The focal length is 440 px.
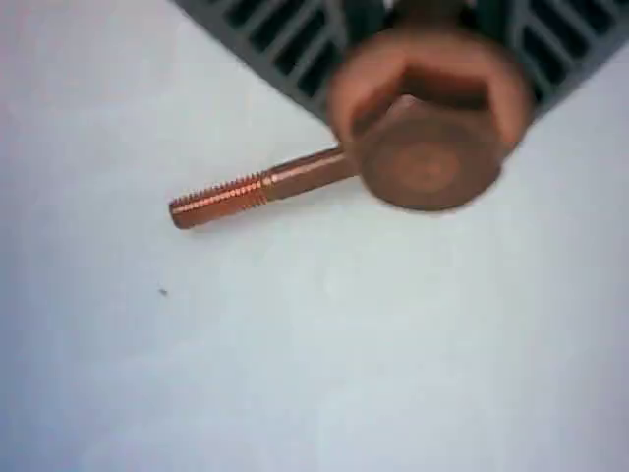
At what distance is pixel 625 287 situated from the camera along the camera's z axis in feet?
0.909

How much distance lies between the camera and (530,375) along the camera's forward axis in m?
0.280

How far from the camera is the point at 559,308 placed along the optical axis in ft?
0.920

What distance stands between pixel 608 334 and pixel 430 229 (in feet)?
0.414

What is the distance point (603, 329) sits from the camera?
0.277 metres

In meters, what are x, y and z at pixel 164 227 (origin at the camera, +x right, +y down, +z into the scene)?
(-0.101, -0.005, 0.301)

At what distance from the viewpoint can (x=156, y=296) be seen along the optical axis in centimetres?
30.0

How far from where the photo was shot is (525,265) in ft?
0.929

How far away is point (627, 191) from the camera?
0.279 meters

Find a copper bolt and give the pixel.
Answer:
[424,128]

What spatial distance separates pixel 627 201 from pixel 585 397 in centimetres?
12.5

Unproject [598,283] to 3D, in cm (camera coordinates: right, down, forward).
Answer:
(17.8, 3.0, 27.9)

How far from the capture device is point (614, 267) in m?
0.278
